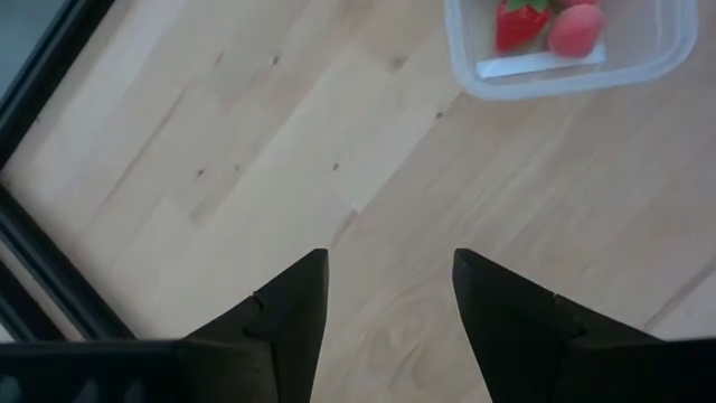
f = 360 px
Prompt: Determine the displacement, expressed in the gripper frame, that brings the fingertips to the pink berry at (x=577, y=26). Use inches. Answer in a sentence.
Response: Getting the fingertips onto the pink berry at (x=577, y=26) requires moving 4.8 in right, 3.3 in up and 5.8 in forward.

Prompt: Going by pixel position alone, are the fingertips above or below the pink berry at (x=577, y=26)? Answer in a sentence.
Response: In the image, the fingertips are below the pink berry at (x=577, y=26).

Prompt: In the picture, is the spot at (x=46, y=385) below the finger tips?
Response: Yes.

